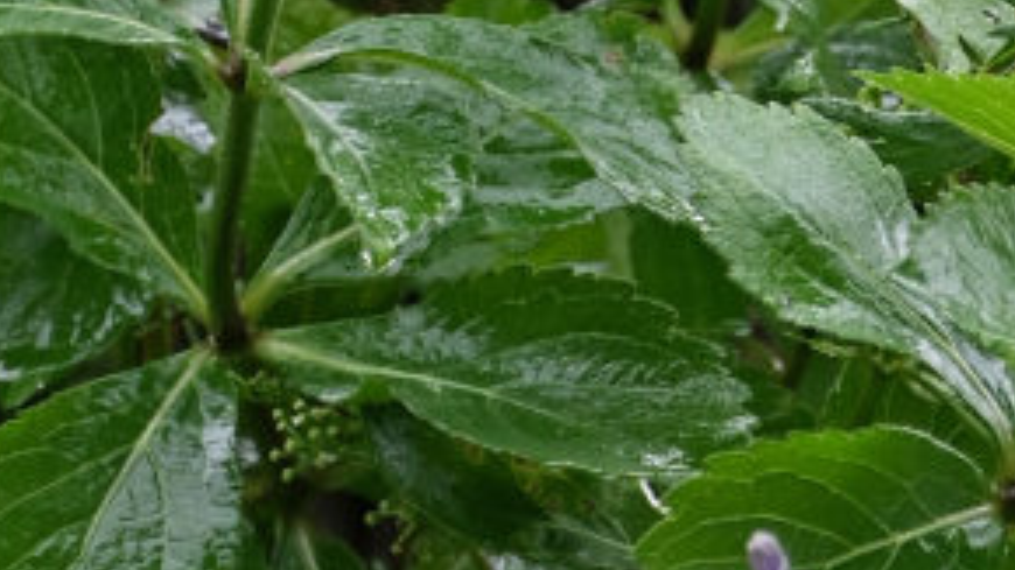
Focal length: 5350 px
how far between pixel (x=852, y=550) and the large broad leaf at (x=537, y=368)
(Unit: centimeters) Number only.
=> 4.2
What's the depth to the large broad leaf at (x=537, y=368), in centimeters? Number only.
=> 57.4
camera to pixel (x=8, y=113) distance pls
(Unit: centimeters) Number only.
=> 57.9
